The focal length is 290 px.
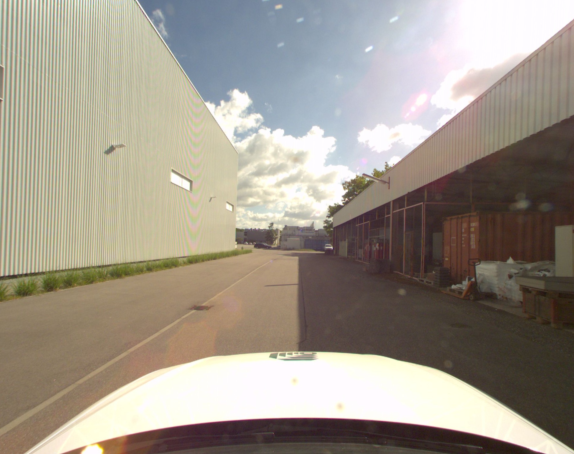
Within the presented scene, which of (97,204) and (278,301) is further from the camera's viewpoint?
(97,204)

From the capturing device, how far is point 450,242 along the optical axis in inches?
435

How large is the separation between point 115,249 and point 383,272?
45.5ft

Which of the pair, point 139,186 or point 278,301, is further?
point 139,186

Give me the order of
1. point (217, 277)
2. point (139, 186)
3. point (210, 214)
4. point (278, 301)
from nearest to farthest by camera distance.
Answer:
point (278, 301) < point (217, 277) < point (139, 186) < point (210, 214)

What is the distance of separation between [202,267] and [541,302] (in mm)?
15556

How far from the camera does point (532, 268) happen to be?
7.70m

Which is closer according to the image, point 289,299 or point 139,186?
point 289,299

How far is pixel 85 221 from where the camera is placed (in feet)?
42.0

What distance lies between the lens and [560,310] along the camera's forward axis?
5.21m

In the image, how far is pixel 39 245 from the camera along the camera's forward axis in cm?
1056

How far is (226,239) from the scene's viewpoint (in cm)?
3739

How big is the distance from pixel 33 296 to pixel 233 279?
22.3 ft

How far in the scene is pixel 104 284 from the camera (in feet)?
32.2

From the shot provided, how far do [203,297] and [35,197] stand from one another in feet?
24.1

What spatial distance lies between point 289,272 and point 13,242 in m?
11.3

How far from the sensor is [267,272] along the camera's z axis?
15914mm

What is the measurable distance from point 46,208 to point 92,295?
17.1 feet

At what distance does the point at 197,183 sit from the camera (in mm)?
26653

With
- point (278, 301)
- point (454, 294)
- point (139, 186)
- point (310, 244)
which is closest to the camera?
point (278, 301)

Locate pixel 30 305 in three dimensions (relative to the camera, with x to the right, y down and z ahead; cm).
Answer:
(-573, 174, 644)

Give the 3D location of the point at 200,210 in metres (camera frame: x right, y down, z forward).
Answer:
(-8.16, -1.45, 27.43)

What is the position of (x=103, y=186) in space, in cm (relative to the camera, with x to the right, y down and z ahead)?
(-870, -187, 1394)
